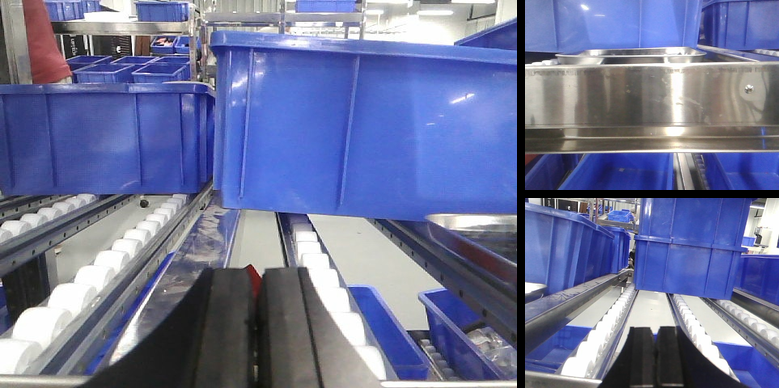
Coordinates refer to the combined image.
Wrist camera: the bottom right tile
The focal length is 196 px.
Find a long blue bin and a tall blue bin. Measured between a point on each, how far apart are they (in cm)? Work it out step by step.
Long blue bin: pixel (569, 245), depth ≈ 38.5 cm
Tall blue bin: pixel (691, 265), depth ≈ 61.5 cm
Difference across the image ≈ 28.6 cm
Depth difference = 61.5 - 38.5 = 23.0 cm
Straight-line distance = sqrt(difference across the image^2 + depth difference^2) = sqrt(28.6^2 + 23.0^2) = 36.7 cm
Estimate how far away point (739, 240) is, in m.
0.61
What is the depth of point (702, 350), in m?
0.29
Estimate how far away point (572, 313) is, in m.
0.35
